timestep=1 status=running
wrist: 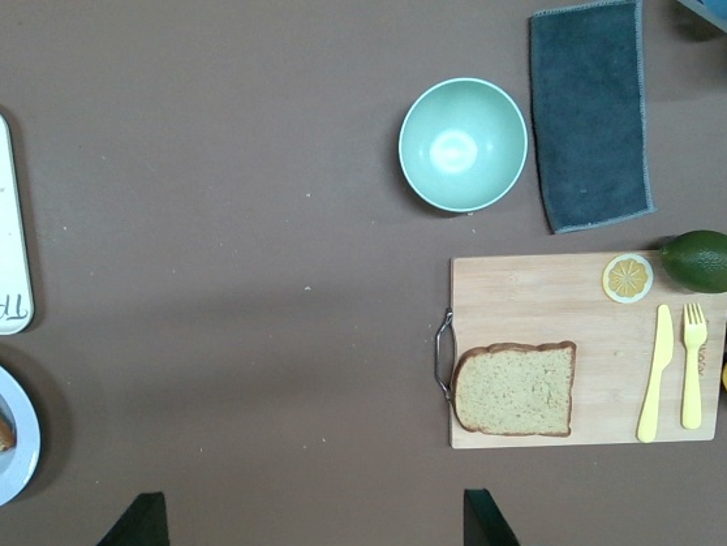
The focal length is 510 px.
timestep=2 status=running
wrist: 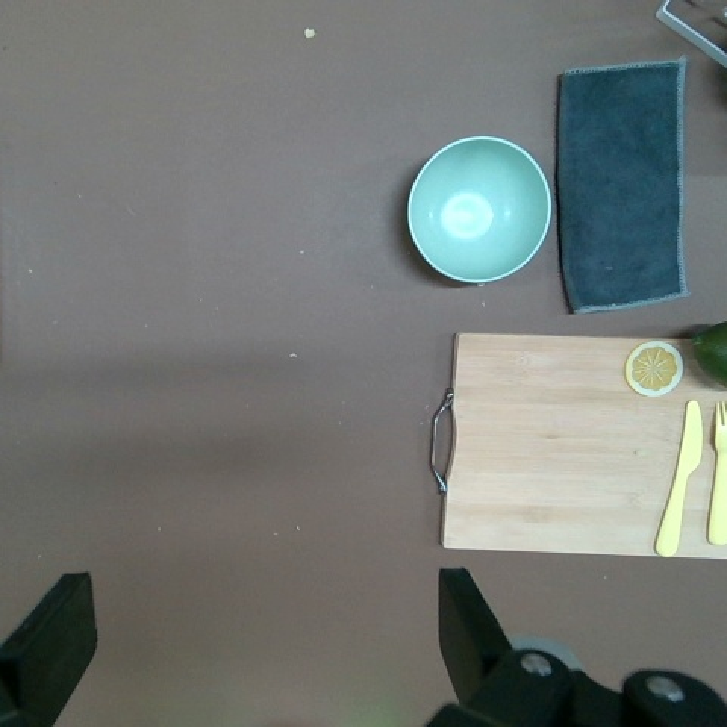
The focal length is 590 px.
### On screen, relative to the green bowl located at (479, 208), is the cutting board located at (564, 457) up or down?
Down.

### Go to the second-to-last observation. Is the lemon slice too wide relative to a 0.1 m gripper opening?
Nope.

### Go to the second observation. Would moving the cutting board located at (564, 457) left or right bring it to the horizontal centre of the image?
Left.

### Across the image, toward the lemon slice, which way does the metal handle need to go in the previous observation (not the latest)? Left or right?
Right.

